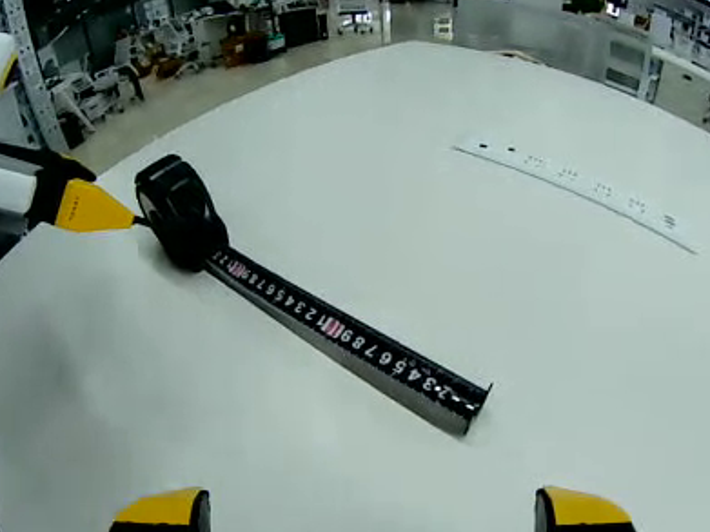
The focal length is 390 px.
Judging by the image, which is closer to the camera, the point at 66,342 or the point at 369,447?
the point at 369,447

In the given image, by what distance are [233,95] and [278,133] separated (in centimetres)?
322.9

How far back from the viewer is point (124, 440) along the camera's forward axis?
19.5 centimetres

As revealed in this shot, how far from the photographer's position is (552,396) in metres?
0.195

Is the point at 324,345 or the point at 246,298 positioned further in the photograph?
the point at 246,298

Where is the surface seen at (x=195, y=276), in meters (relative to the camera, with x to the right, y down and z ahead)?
(-0.131, 0.006, 0.296)

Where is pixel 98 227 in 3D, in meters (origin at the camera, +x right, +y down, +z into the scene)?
(-0.148, -0.026, 0.187)

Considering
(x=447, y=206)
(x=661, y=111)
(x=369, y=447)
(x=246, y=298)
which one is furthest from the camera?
(x=661, y=111)

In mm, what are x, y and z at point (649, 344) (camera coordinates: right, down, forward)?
(209, 49, 211)

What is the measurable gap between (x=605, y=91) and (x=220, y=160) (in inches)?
30.56

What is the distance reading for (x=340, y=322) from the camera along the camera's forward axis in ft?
0.769

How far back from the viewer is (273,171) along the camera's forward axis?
40.8cm

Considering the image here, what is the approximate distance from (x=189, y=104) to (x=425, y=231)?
12.201 ft

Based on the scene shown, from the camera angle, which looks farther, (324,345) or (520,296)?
(520,296)

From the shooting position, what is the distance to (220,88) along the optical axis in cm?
351.4

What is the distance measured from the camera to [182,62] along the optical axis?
434.8 centimetres

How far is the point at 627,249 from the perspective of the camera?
28.2cm

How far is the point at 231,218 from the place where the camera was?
1.149ft

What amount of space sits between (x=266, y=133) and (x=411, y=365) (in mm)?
406

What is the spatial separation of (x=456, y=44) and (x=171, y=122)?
9.249 feet

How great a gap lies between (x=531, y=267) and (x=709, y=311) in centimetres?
17.7

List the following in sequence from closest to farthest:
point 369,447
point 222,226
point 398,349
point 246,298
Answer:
point 369,447 < point 398,349 < point 246,298 < point 222,226

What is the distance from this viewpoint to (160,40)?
4.214 metres
